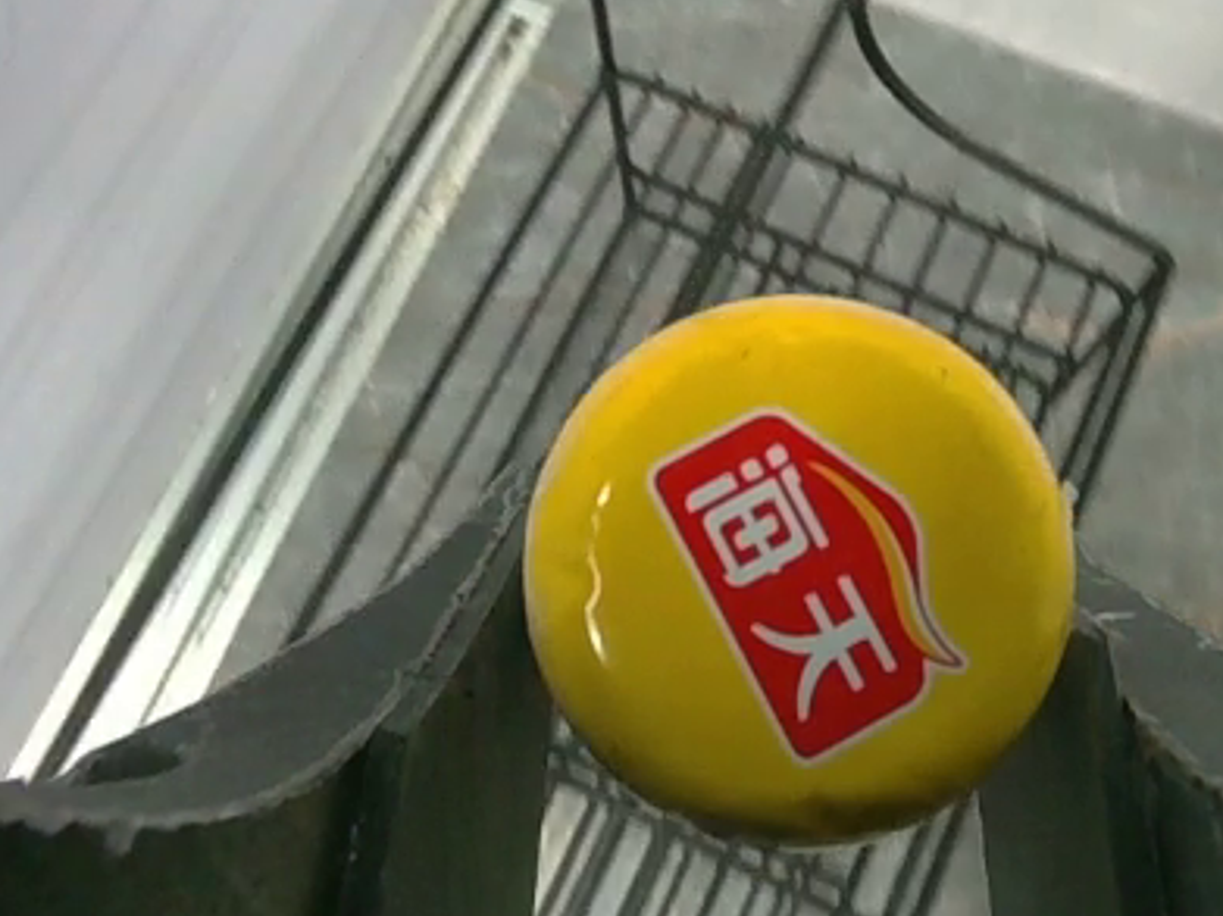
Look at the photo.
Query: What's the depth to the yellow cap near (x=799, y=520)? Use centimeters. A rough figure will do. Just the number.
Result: 8
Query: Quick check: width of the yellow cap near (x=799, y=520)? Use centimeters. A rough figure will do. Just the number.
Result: 4
